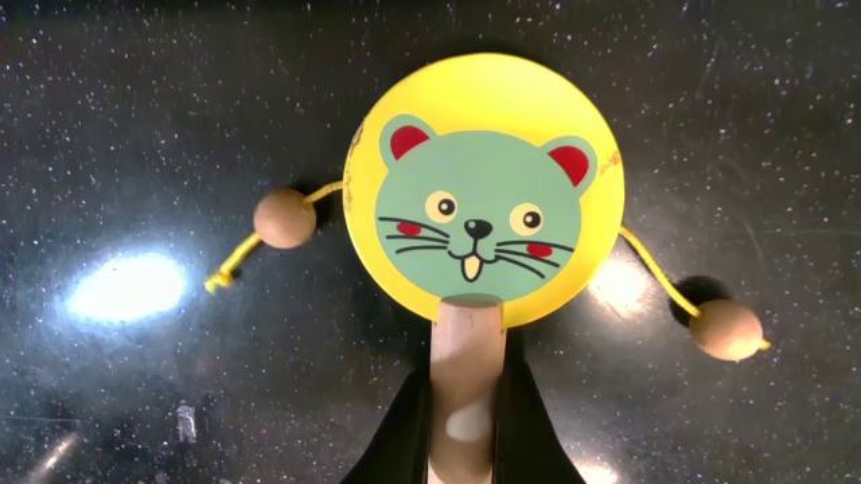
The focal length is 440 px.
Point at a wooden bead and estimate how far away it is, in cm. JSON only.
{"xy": [285, 215], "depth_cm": 9.0}
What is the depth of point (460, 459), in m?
0.088
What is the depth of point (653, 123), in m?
0.086
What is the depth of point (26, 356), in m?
0.114
